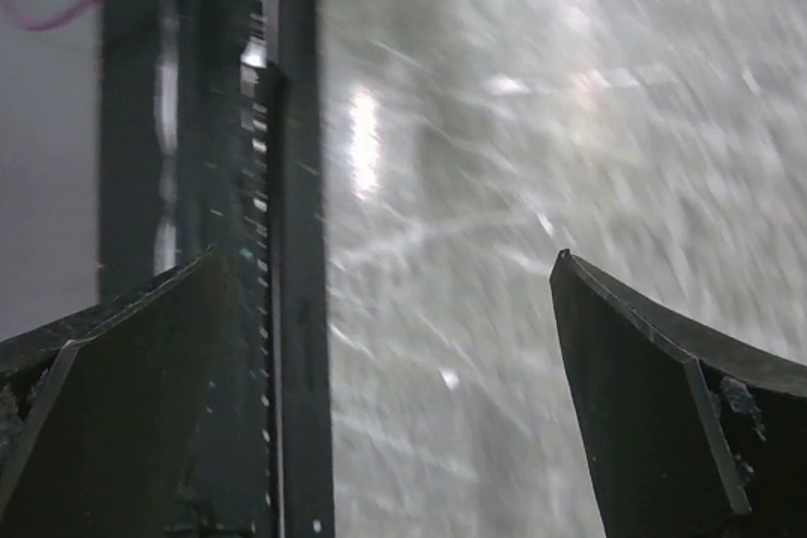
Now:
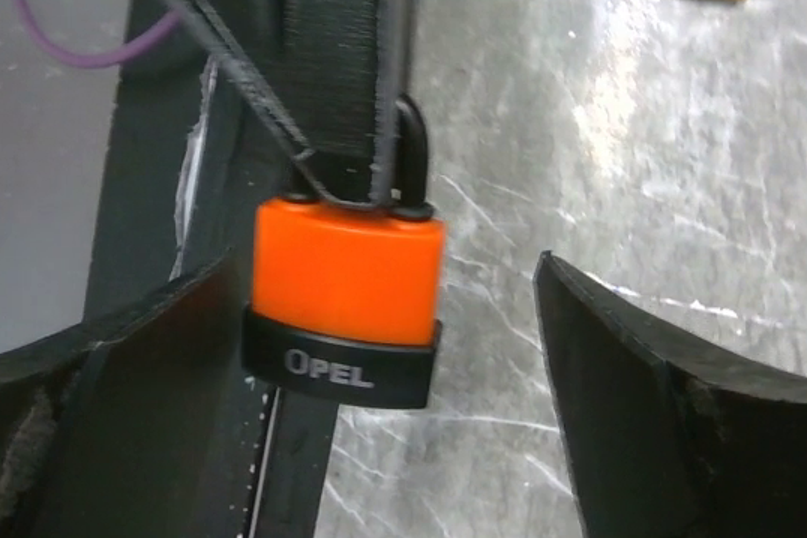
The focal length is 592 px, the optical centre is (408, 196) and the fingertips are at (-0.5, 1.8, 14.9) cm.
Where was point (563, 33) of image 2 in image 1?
out of view
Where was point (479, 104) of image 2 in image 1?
out of view
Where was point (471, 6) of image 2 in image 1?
out of view
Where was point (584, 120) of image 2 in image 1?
out of view
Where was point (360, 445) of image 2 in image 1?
[353, 284]
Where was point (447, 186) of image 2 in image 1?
[375, 47]
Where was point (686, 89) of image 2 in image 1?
out of view
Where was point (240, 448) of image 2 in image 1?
[250, 317]
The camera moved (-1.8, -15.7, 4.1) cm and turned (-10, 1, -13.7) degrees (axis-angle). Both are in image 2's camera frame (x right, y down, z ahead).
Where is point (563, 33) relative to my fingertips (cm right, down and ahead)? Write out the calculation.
Same point in image 1: out of view, so can't triangulate
Depth ≈ 30.2 cm
Right of the camera = (x - centre x) × depth / focal length = (563 - 408) × 30.2 / 592 = 7.9 cm
Down from the camera = (y - centre y) × depth / focal length = (33 - 196) × 30.2 / 592 = -8.3 cm
Offset = (right, down, depth) - fingertips = (7.9, -8.3, 30.2) - (-0.5, 1.8, 14.9) = (8.4, -10.1, 15.3) cm
Between the fingers? no
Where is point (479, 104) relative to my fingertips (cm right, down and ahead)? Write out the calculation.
Same point in image 1: out of view, so can't triangulate
Depth ≈ 30.9 cm
Right of the camera = (x - centre x) × depth / focal length = (479 - 408) × 30.9 / 592 = 3.7 cm
Down from the camera = (y - centre y) × depth / focal length = (104 - 196) × 30.9 / 592 = -4.8 cm
Offset = (right, down, depth) - fingertips = (3.7, -4.8, 30.9) - (-0.5, 1.8, 14.9) = (4.2, -6.6, 16.0) cm
Between the fingers? no
